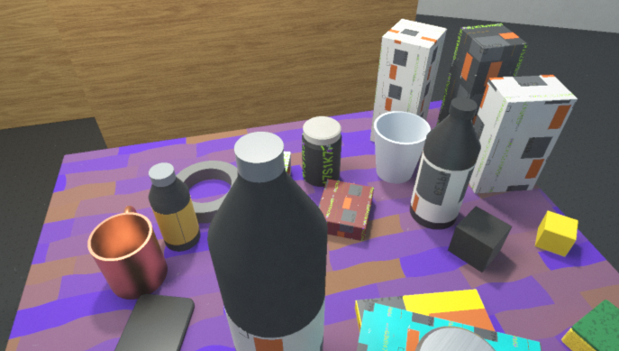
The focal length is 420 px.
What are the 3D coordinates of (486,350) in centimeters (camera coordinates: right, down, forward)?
(16.9, 16.7, 40.6)

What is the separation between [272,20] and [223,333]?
67.9cm

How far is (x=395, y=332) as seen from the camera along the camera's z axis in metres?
0.456

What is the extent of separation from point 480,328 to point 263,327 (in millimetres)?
267

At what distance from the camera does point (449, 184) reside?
1.789ft

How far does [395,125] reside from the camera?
679 millimetres

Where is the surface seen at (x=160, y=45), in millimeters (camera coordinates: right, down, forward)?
(-322, -281, 897)

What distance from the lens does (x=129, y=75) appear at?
92.4 cm

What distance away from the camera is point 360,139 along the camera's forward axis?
762 mm

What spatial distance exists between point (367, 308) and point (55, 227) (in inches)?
18.30

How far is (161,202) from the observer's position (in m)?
0.516

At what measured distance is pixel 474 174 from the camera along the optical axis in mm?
656

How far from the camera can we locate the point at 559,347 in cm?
48.1

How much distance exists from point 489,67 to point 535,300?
0.326 meters

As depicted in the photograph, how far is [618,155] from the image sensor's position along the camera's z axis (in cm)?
176.3

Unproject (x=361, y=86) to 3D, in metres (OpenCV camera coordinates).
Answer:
(0.136, -0.234, 1.093)

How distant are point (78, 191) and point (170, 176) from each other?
0.845 ft
